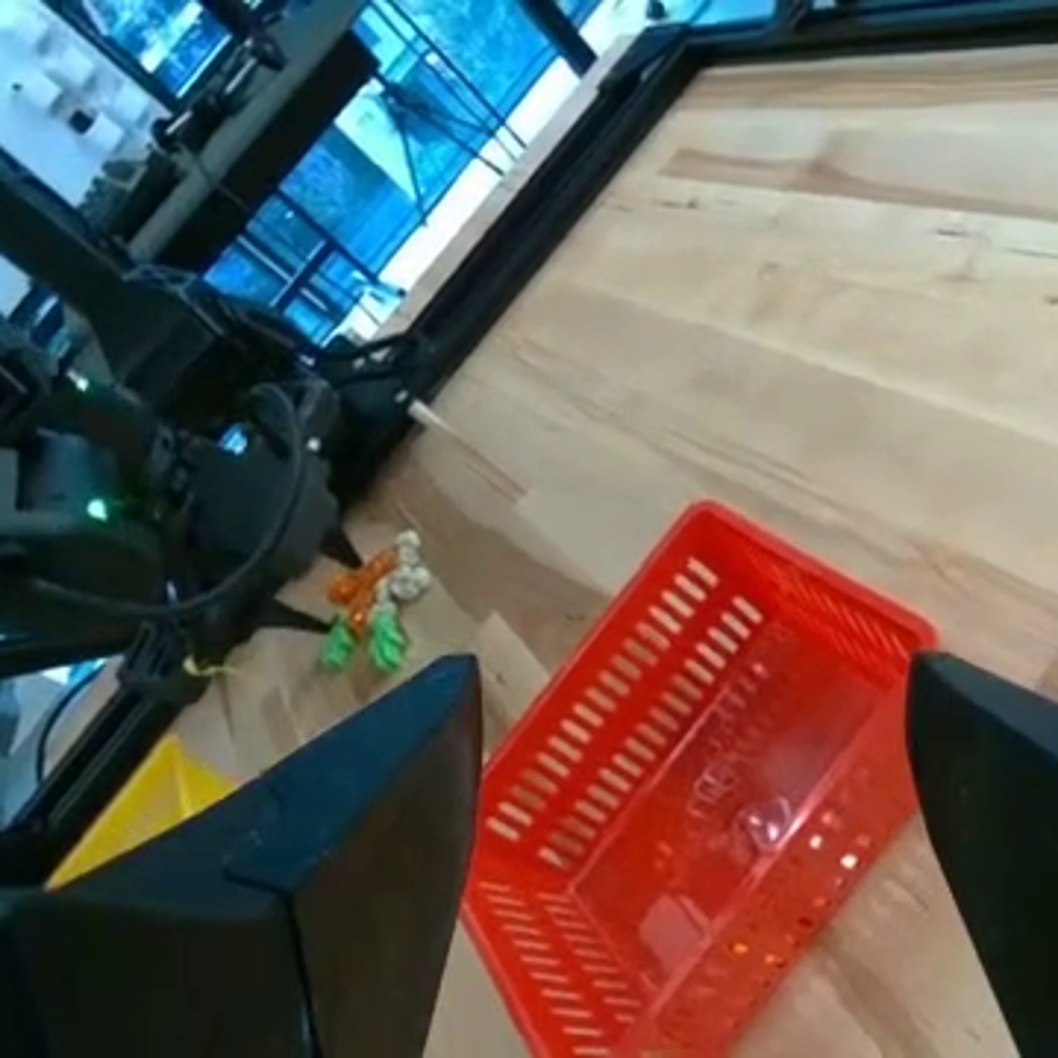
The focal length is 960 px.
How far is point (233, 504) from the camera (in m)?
0.443
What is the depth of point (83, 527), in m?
0.365
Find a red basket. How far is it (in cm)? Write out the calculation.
Position in the image: (695, 783)
Edges: (546, 692), (830, 916)
Span in the image = sqrt((830 - 546)**2 + (916 - 692)**2) = 362 px
Real span ~ 11.4 cm
Depth = focal length * real span / span in the image = 960 * 11.4 / 362 = 30.2 cm
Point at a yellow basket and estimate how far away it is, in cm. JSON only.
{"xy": [171, 768], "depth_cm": 49.0}
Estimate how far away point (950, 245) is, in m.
0.402
